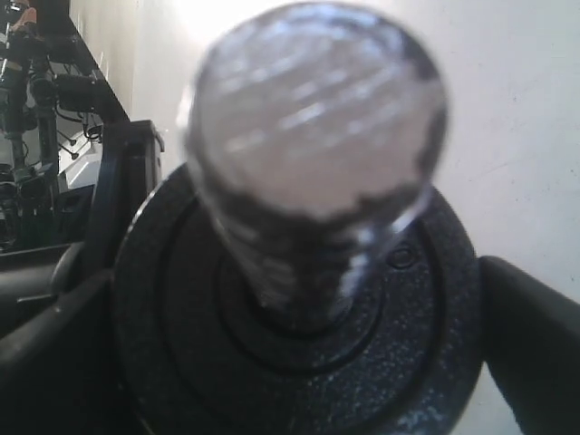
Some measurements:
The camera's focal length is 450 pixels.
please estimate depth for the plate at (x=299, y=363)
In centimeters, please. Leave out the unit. 8.0
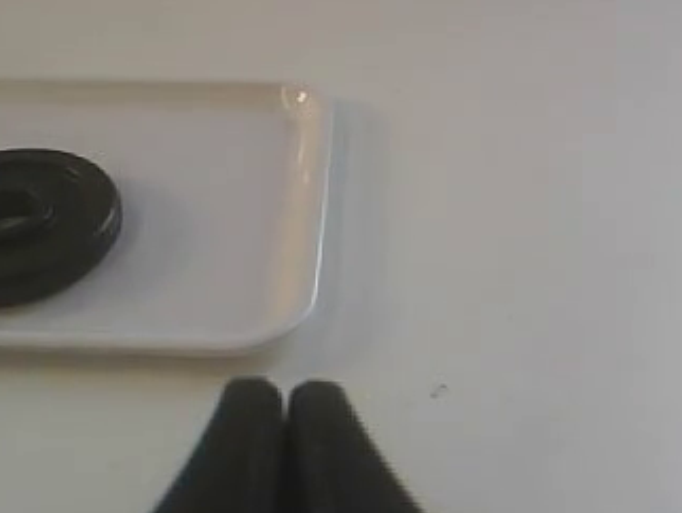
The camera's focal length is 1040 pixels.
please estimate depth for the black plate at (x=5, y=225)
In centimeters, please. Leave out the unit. 42.3
